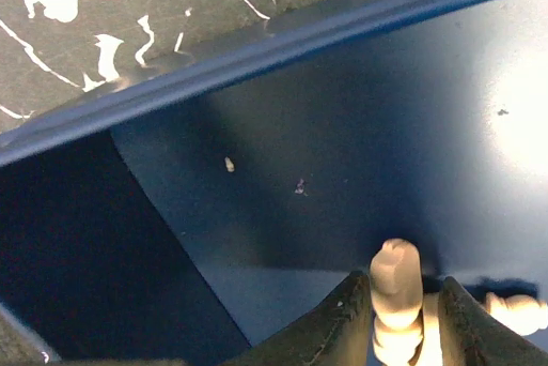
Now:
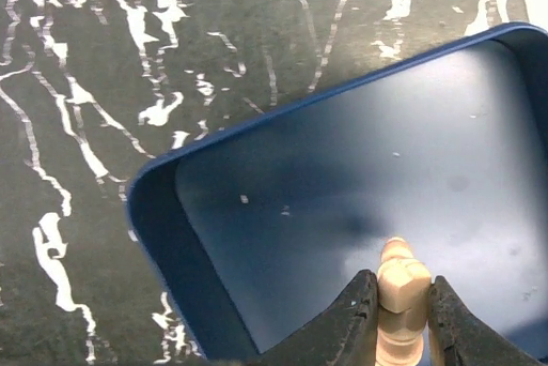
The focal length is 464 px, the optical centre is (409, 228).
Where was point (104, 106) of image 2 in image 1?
out of view
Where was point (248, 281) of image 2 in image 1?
[244, 280]
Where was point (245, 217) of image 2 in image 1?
[233, 191]
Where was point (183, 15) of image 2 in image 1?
out of view
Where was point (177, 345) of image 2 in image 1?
hidden
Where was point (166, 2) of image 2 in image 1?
out of view
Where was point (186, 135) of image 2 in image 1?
[118, 43]
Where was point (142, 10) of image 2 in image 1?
out of view
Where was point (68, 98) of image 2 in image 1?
out of view
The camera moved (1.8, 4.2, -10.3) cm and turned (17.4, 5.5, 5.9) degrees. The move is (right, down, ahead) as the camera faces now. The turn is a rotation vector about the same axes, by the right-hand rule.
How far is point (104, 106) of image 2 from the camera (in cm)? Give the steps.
Match in image 1: out of view, so can't triangulate
Estimated depth ≈ 21.4 cm
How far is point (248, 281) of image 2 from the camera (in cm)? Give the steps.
Match in image 1: (244, 280)
Lens distortion: small
Corrected for the turn = (244, 280) rotated by (-17.4, -5.5, -5.9) degrees = (188, 461)
Shift in y = 461 - 281 = 180 px
Pixels from centre = 461 - 228 = 233 px
Depth = (focal length × move down - pixels from centre × move ahead) / shift = (464 × 4.2 - 233 × (-10.3)) / 180 = (1948.8 - (-2399.9)) / 180 = 4348.7 / 180 = 24.2 cm
